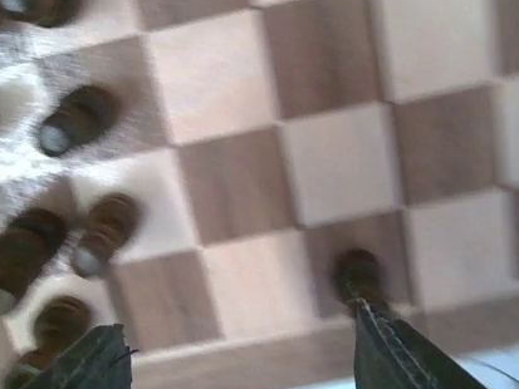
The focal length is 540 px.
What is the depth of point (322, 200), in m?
0.151
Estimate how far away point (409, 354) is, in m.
0.078
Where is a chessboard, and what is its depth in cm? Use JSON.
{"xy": [368, 49], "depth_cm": 14.0}
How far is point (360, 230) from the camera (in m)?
0.154
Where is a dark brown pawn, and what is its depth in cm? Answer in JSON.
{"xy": [113, 218], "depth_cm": 14.1}
